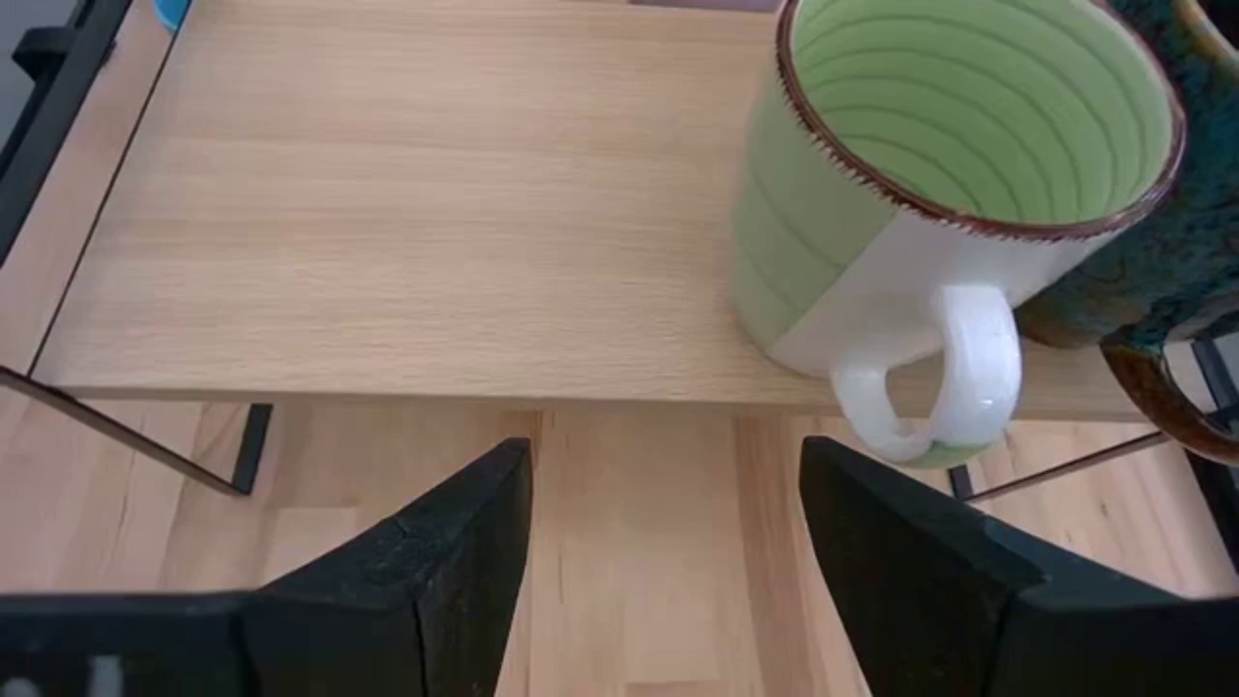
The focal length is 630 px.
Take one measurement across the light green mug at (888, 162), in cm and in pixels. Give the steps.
True span ≈ 7.5 cm
Edge pixels: (767, 80), (1057, 276)
Span in the image = sqrt((1057 - 767)^2 + (276 - 80)^2) = 350 px
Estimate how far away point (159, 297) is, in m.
0.213
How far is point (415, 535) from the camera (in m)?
0.069
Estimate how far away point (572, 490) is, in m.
0.339
